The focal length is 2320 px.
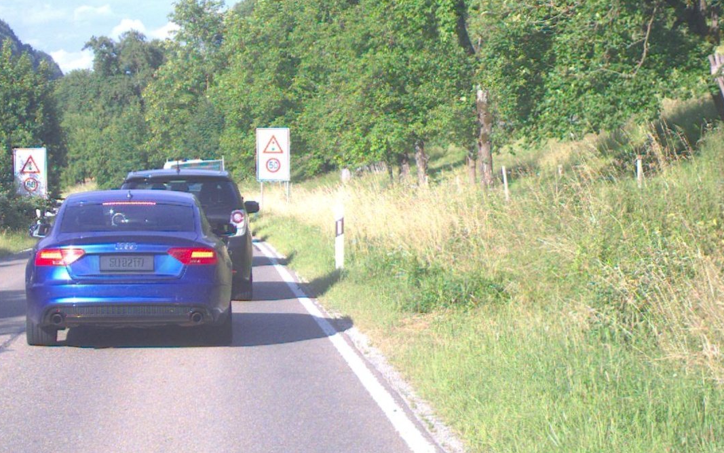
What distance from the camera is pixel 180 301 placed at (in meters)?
19.6

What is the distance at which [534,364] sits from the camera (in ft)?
51.7

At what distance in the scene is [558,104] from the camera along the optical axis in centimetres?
4462

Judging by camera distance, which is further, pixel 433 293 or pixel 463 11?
pixel 463 11

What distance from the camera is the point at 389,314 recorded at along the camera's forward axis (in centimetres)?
2424

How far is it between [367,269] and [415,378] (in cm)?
1278

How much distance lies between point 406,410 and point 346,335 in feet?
21.8

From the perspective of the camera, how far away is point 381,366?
60.9ft

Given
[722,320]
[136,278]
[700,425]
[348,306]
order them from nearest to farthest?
[700,425] < [722,320] < [136,278] < [348,306]

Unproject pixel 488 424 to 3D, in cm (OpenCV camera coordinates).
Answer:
(74, 115, 1367)

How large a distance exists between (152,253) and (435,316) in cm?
442

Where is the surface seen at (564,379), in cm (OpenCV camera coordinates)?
(126, 94, 1456)

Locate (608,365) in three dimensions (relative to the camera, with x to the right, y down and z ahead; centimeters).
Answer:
(154, 86, 1460)

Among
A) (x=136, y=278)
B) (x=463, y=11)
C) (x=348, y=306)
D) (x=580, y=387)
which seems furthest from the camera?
(x=463, y=11)

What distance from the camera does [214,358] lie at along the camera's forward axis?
752 inches

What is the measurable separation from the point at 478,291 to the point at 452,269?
2261 millimetres

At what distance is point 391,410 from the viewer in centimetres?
1511

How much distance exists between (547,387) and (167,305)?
5.60 meters

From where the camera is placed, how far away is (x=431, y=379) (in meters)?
17.2

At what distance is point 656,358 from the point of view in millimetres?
14696

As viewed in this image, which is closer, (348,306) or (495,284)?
(495,284)

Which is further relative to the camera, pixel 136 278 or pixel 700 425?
pixel 136 278

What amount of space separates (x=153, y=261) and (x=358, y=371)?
2500 millimetres
